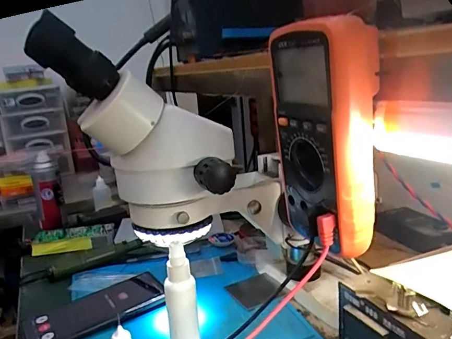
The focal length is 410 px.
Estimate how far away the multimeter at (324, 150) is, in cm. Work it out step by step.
Edges: (342, 14), (342, 256)
Real size ~ 19.3 cm
Size in pixels = 256 - 14 = 242 px
Depth = focal length * real size / size in pixels = 410 * 19.3 / 242 = 32.7 cm
